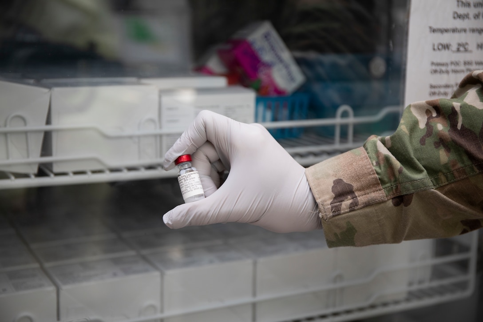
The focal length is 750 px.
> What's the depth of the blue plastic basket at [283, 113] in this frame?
About 0.839 m
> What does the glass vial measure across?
About 0.017 m
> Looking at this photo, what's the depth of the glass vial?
About 0.609 m
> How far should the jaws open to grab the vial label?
About 0.018 m
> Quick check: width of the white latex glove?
About 0.087 m
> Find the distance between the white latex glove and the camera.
About 0.624 m
